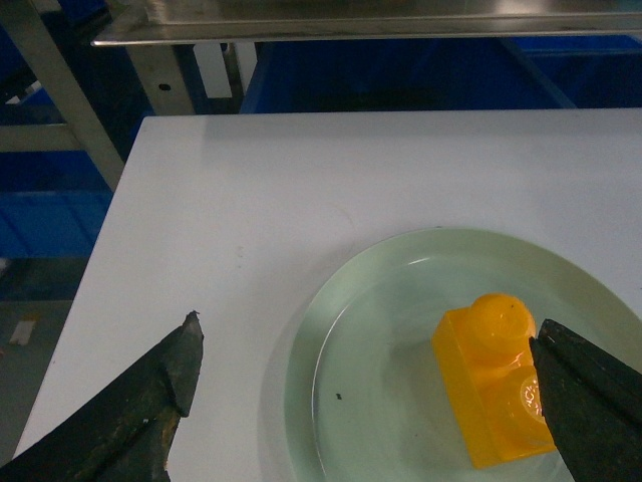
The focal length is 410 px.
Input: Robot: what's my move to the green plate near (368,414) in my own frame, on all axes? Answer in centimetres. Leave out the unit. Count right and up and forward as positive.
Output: [0.9, -9.6, 5.4]
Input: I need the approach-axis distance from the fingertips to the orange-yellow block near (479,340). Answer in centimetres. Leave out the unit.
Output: 4.5
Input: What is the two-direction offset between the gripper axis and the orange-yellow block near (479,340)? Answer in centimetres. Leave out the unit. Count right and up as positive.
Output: [5.0, -4.1]
